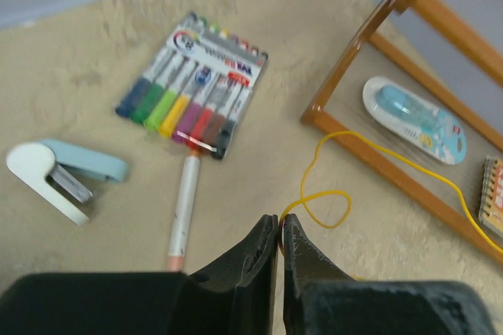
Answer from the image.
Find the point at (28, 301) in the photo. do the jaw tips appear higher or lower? higher
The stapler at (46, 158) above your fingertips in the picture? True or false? true
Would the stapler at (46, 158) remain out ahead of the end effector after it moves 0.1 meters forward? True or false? false
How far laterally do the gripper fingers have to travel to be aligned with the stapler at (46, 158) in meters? left 0.169 meters
